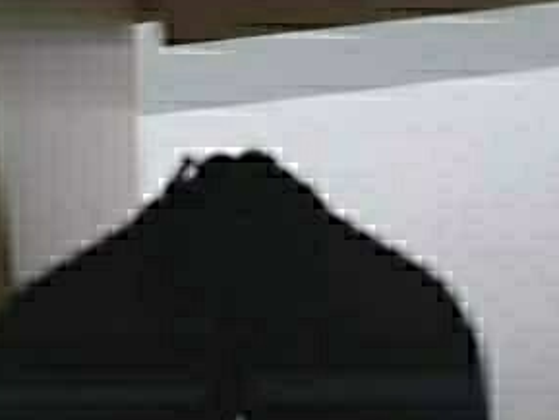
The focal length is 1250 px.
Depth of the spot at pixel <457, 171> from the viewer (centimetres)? 100.3cm
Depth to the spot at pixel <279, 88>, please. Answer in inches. 40.8in
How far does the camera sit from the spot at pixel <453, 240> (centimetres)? 95.0cm
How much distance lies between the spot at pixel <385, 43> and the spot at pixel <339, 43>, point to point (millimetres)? 41mm
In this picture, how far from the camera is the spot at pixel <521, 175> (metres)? 1.003m
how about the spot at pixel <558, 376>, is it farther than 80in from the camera Nope
